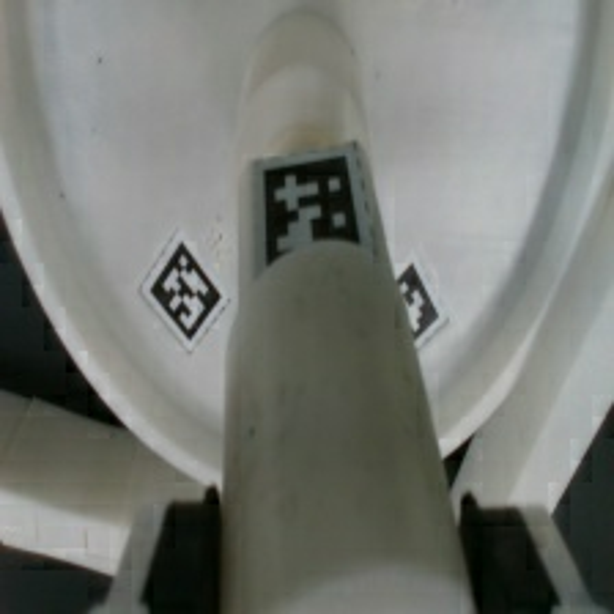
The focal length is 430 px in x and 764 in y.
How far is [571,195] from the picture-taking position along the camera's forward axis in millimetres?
147

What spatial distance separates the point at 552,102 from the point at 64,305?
6.86 inches

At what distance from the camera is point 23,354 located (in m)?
0.188

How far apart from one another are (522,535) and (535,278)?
0.096 m

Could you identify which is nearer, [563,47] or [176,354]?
[563,47]

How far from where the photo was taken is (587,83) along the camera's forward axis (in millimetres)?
136

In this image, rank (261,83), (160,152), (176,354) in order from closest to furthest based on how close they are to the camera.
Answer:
(261,83) < (160,152) < (176,354)

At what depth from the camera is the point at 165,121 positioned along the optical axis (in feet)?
0.482

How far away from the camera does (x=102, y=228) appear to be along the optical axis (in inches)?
6.35

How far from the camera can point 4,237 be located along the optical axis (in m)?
0.168

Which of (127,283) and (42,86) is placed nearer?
(42,86)

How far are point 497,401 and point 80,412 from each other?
0.598ft

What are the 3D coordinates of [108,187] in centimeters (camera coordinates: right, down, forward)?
(-7.3, -2.3, 15.6)

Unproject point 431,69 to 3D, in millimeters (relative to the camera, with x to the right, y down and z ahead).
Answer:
(39, -42, 140)

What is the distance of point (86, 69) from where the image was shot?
0.462ft

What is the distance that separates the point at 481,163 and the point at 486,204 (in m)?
0.010

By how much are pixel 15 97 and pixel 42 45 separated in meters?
0.013

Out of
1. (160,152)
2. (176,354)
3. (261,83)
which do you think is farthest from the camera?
(176,354)

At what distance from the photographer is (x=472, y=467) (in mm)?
200

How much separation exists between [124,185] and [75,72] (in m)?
0.025

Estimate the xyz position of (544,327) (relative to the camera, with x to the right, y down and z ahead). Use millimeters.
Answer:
(87, 5, 163)

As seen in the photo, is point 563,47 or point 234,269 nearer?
point 563,47

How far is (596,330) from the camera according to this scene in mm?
149
